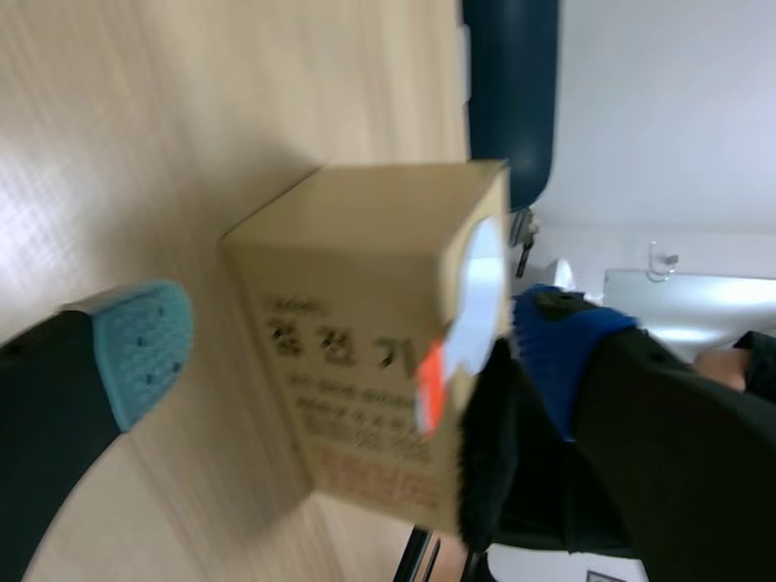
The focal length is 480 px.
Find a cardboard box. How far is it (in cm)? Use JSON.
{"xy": [348, 267], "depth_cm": 18.3}
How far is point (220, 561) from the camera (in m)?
0.24
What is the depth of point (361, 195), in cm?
22.7
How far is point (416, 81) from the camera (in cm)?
41.1
